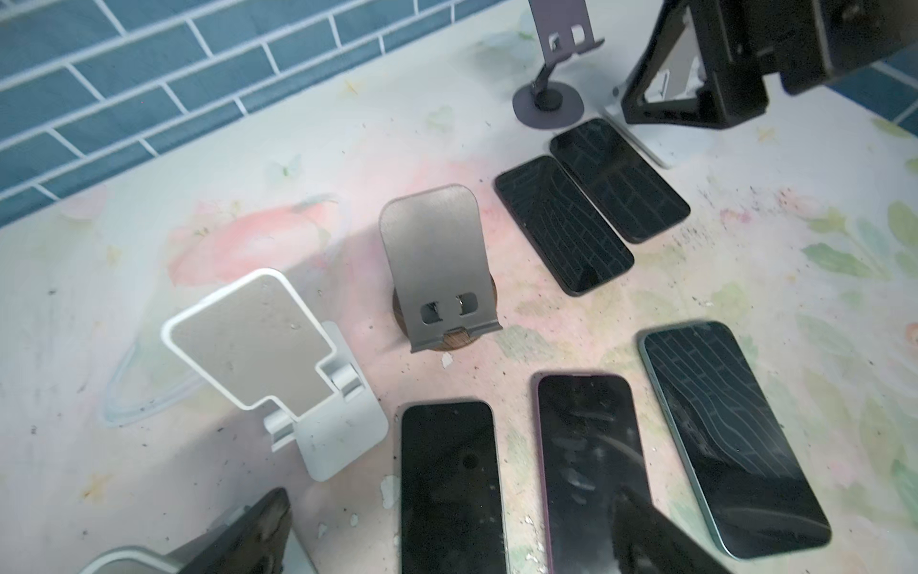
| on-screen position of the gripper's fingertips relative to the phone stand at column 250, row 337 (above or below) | Below |
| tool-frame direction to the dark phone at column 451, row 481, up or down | Down |
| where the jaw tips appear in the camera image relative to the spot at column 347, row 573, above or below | Above |
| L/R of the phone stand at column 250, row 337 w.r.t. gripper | Left |
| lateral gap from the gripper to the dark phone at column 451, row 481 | Right by 0.002 m |
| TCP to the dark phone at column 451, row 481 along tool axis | 0.090 m |
